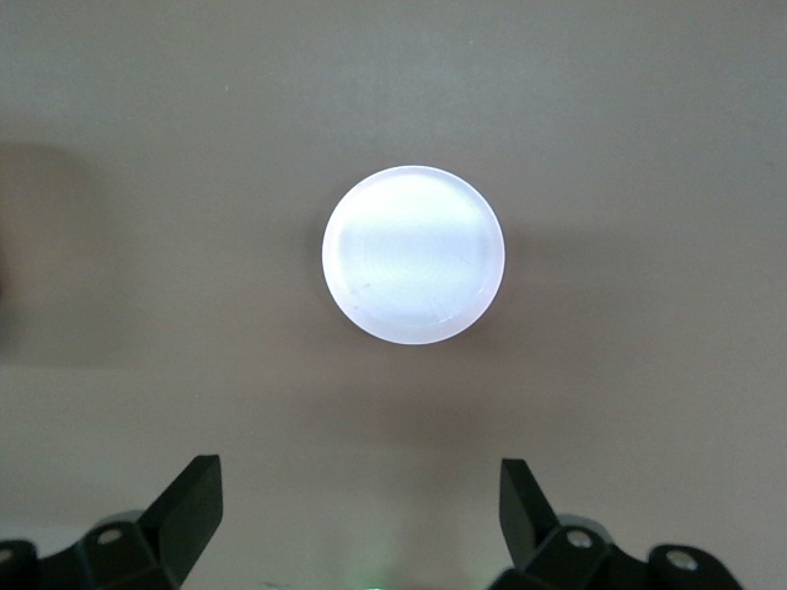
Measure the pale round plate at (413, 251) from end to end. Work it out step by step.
True size ≈ 18.3 cm
Opposite edges: (322, 255), (503, 255)
Size in pixels = 503 − 322 = 181 px
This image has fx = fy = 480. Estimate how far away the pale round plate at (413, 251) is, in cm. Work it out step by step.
Depth = focal length × true size / size in pixels = 480 × 18.3 / 181 = 48.5 cm
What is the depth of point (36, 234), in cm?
52.4
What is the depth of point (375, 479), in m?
0.580
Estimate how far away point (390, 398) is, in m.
0.548
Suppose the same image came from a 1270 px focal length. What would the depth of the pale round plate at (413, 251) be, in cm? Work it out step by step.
Depth = focal length × true size / size in pixels = 1270 × 18.3 / 181 = 128.4 cm
